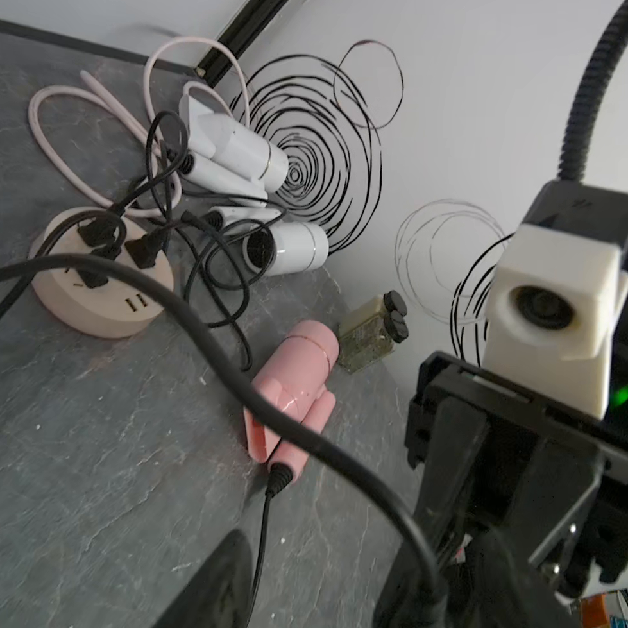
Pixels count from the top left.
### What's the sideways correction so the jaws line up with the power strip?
Something like 21.1 cm left.

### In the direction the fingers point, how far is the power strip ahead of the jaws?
Looks like 25.0 cm.

